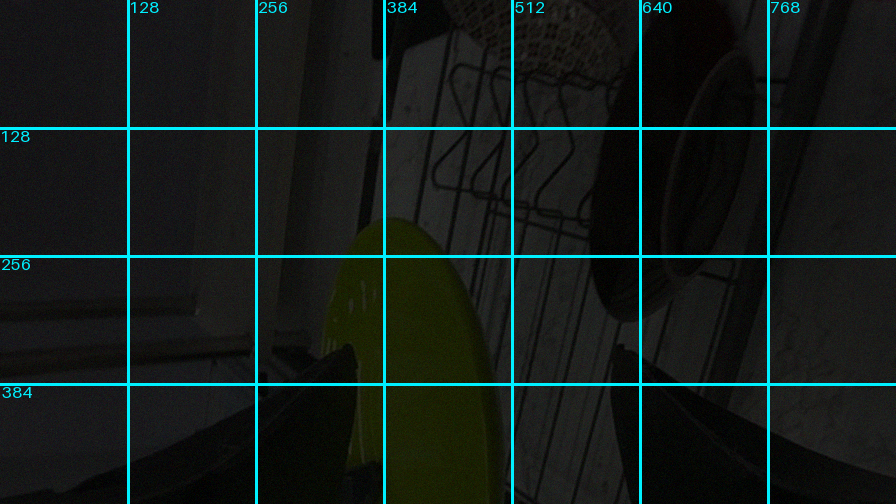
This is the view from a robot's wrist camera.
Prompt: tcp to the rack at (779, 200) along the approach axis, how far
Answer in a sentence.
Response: The approach depth from the fingertips to the rack at (779, 200) is about 16.4cm.

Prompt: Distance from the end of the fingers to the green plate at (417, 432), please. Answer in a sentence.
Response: Measured from the fingertips, the green plate at (417, 432) is 9.9cm away.

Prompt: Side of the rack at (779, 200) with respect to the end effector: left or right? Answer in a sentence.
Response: In this image, the rack at (779, 200) sits on the gripper's right.

